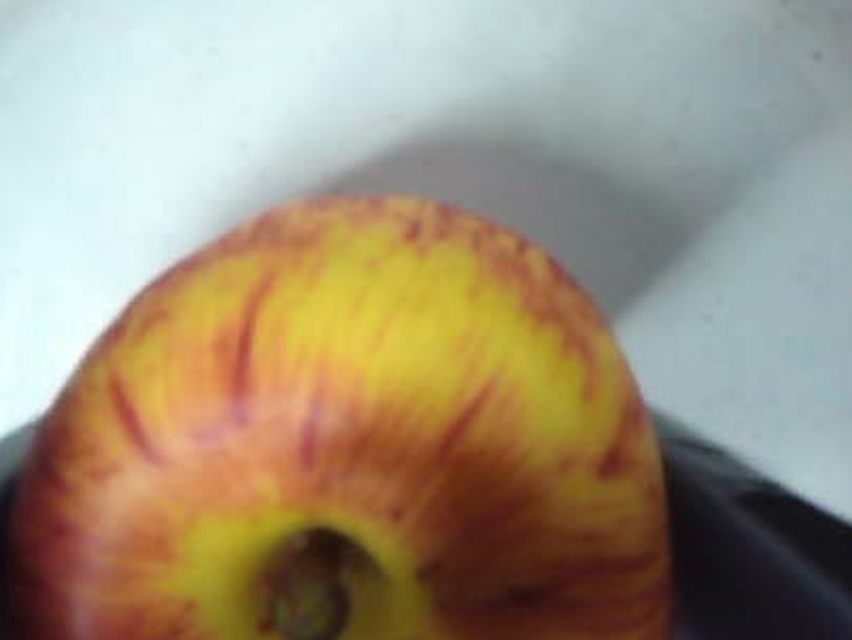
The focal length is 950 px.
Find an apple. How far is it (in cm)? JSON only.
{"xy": [360, 436], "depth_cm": 8.2}
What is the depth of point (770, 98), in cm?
13.0
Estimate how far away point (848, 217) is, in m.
0.130
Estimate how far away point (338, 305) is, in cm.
8.6
